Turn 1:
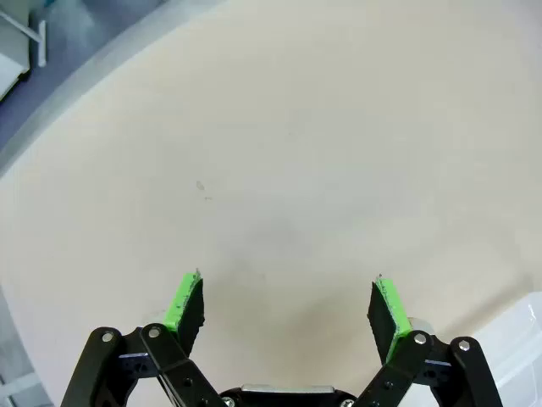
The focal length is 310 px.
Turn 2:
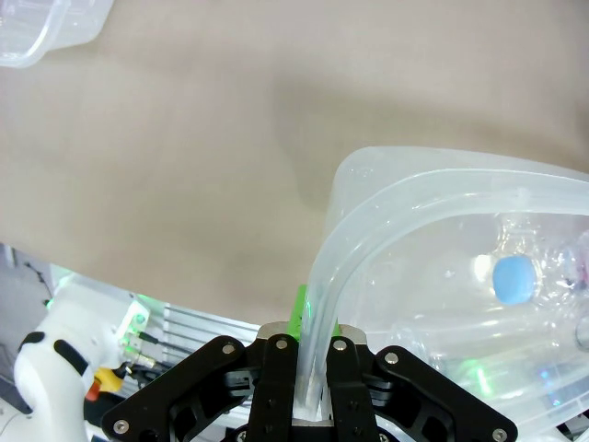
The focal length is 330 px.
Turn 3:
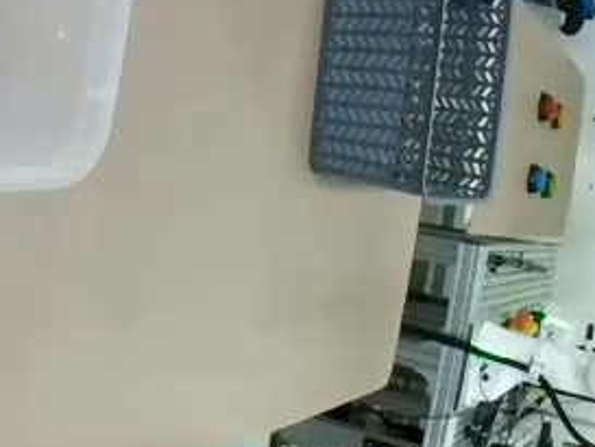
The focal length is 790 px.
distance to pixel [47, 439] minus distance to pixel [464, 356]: -58.5 in
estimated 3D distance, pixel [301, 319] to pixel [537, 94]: 57.8 in
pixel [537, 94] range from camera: 81.3 in
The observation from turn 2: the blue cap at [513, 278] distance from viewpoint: 10.3 in
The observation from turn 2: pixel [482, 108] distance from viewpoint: 10.4 in
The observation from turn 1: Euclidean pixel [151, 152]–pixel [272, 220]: 5.1 in
